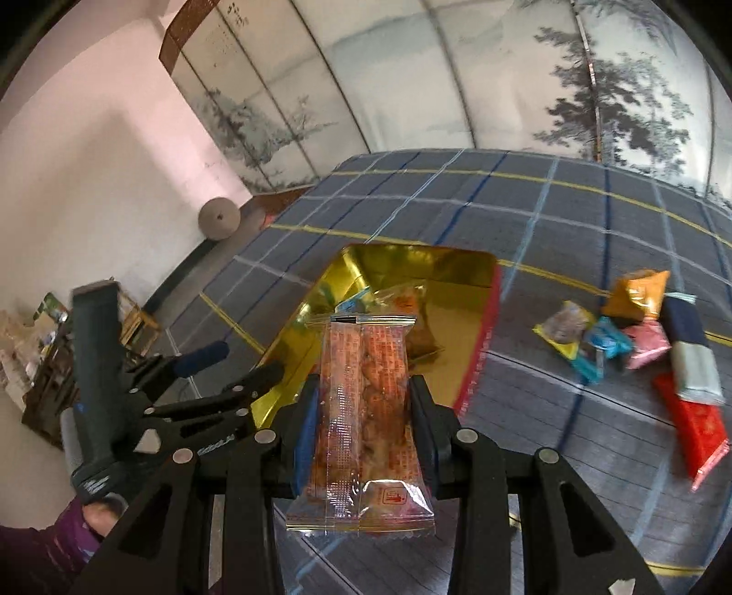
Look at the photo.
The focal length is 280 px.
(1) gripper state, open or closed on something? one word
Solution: Closed
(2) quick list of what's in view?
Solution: A clear packet of orange-brown snack at the gripper, an open gold box with wrapped pieces inside, several colourful wrapped pieces on a plaid cloth, and a folding screen with painted trees behind.
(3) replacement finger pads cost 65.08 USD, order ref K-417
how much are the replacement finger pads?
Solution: The replacement finger pads cost 65.08 USD.
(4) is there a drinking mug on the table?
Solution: No, there's no mug on the table.
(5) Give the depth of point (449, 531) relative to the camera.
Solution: about 14cm
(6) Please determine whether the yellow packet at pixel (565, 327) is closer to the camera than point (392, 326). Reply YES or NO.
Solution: NO
